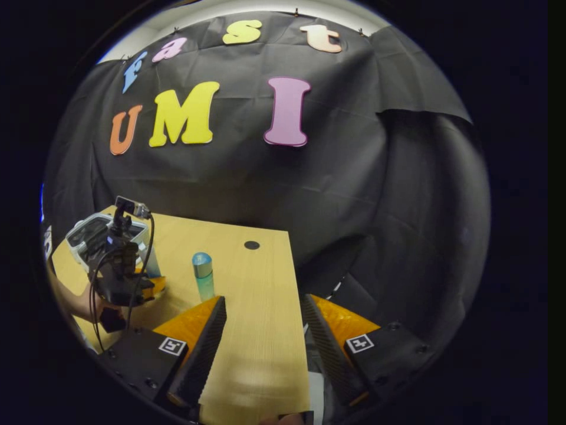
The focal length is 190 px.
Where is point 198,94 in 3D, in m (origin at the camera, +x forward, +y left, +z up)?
(0.555, 0.322, 0.543)

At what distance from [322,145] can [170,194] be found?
671mm

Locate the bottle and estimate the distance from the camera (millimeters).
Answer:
(203, 274), 292 millimeters

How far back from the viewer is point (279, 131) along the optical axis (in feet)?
2.001

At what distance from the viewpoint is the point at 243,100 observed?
1.861ft

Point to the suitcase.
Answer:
(94, 233)

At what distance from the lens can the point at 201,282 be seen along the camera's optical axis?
0.301 metres

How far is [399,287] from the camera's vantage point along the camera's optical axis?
0.596 m

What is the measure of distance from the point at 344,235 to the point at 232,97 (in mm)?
794

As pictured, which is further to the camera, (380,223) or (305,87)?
(380,223)

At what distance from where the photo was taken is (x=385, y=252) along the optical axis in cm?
70.4

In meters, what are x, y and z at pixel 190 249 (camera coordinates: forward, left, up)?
(0.550, 0.300, -0.139)

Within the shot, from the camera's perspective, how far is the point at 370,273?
762 mm

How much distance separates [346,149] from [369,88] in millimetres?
382

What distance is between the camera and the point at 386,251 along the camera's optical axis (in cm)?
69.9

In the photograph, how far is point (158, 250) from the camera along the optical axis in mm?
509

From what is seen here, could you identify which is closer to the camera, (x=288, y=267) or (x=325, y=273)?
(x=288, y=267)

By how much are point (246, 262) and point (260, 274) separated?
2.70 inches

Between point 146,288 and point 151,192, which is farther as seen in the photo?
point 151,192
